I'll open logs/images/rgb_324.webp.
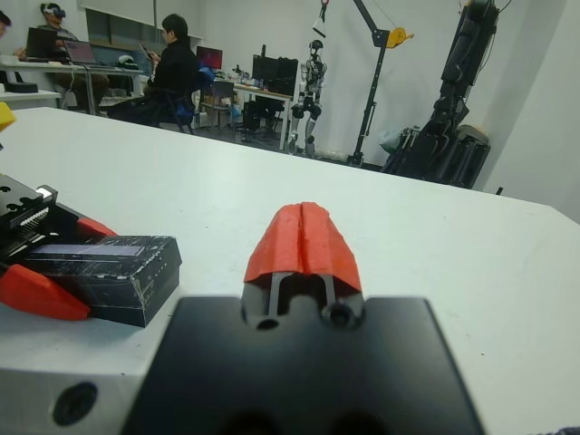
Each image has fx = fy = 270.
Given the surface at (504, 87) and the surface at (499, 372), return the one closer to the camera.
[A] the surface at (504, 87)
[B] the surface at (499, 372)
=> [B] the surface at (499, 372)
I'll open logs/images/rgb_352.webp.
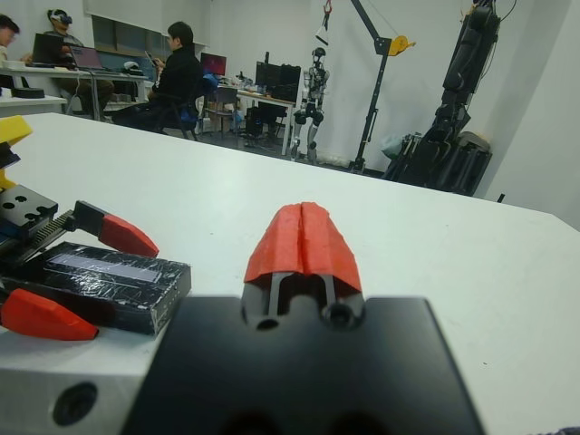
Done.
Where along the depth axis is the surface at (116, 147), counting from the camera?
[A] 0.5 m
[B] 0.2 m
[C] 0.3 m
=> [A] 0.5 m
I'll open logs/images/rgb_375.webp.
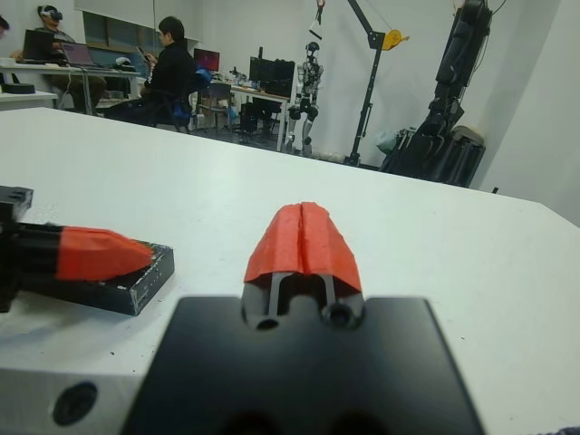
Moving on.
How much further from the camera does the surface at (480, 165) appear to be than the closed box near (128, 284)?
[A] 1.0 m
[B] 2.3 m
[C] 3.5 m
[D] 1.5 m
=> [B] 2.3 m
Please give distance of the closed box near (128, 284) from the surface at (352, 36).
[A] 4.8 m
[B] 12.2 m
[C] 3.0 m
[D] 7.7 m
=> [C] 3.0 m
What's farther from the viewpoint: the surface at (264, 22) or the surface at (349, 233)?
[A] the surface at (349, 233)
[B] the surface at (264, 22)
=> [B] the surface at (264, 22)
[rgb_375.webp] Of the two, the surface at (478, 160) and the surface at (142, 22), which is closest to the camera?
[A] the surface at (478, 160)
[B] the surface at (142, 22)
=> [A] the surface at (478, 160)
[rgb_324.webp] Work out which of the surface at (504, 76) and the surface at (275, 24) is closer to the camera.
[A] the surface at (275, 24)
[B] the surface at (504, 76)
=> [B] the surface at (504, 76)
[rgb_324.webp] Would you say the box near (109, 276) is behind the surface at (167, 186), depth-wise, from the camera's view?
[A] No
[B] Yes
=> [A] No
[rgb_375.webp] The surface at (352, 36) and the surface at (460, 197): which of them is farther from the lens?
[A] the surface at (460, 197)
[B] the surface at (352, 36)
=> [B] the surface at (352, 36)
